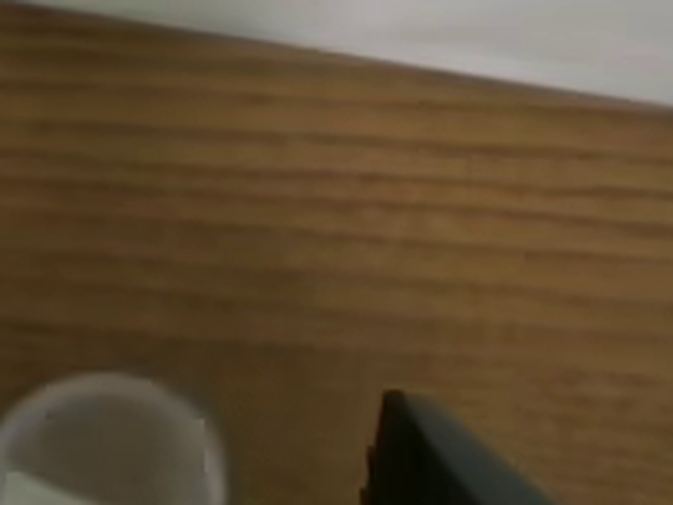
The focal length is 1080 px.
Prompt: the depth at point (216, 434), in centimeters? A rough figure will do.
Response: I'd say 22 cm.

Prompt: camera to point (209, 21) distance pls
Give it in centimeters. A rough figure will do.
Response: I'd estimate 27 cm.

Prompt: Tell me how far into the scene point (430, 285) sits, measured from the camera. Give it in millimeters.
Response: Maybe 252 mm.

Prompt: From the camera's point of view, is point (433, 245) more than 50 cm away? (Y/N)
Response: N

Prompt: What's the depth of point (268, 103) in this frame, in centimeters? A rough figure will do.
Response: Close to 26 cm.

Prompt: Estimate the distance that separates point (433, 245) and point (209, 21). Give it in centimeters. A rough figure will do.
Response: Somewhere around 8 cm.

